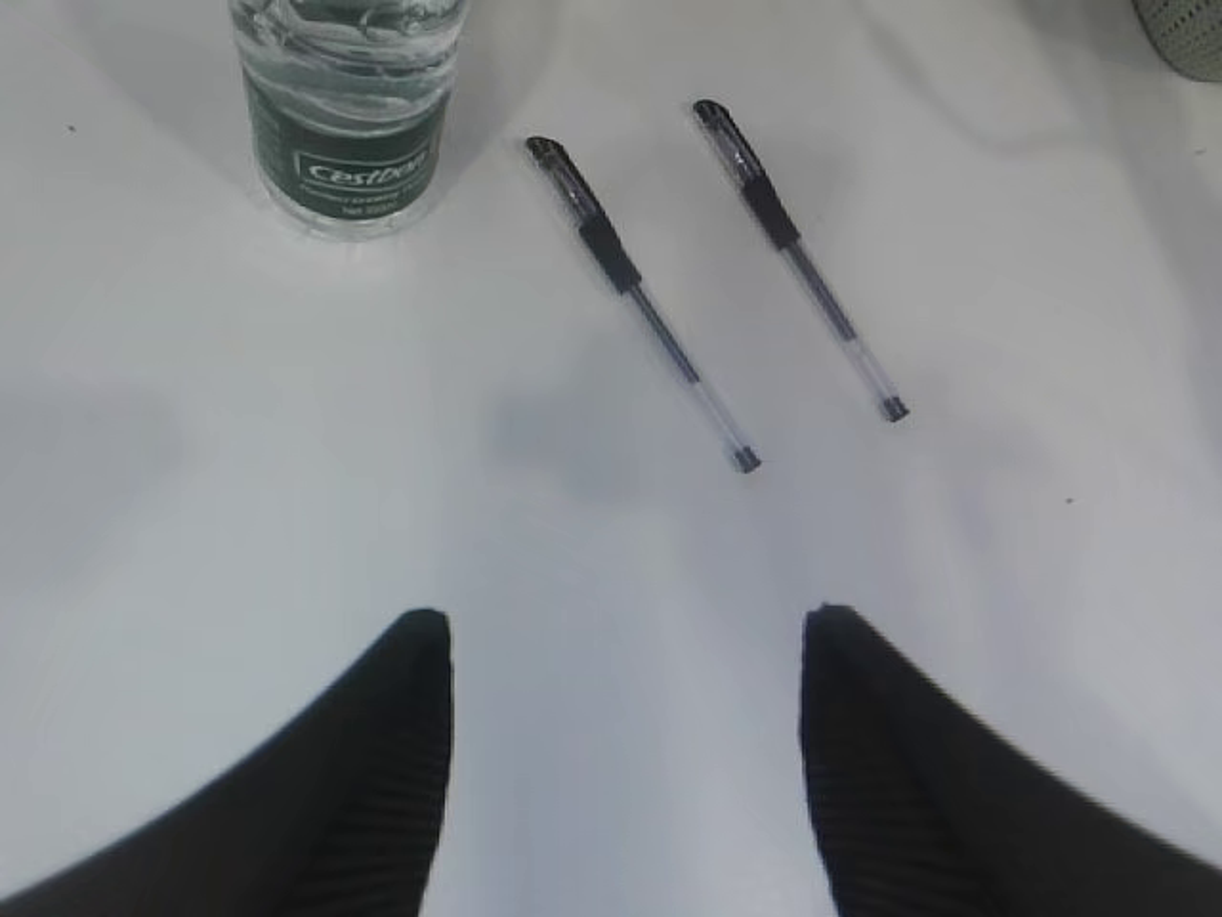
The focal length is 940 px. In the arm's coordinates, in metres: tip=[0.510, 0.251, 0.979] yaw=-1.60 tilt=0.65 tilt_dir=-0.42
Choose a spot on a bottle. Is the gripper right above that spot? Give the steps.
Bottle: pixel (350, 115)
Spot straight below the gripper: (448, 657)
Gap right in the picture ~ -0.042 m
Gap up in the picture ~ 0.143 m
Picture right, in the arm's axes = (cos(yaw), sin(yaw)) = (cos(-1.60), sin(-1.60)) = (-0.029, -1.000)
Picture up, in the arm's axes = (-sin(yaw), cos(yaw)) = (1.000, -0.029)
Move = gap right * picture right + gap up * picture up = -0.042 * (-0.029, -1.000) + 0.143 * (1.000, -0.029) = (0.144, 0.038) m
Target = tip + move = (0.510, 0.251) + (0.144, 0.038) = (0.654, 0.289) m
Distance to move = sqrt(0.144**2 + 0.038**2) = 0.149 m
Lined up (within 0.02 m)? 0.149 >= 0.02, so no
